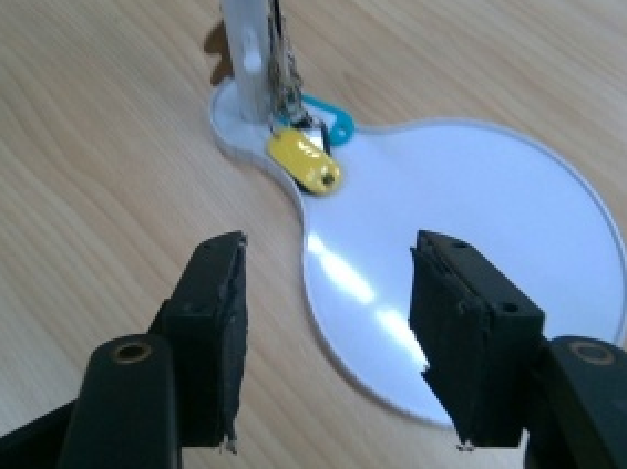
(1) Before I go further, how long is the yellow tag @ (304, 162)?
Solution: 4.8cm
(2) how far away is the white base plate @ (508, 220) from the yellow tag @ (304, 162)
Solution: 11.5cm
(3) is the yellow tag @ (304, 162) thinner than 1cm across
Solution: nope
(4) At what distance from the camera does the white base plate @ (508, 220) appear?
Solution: 26.1cm
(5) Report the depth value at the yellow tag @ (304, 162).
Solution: 26.6cm
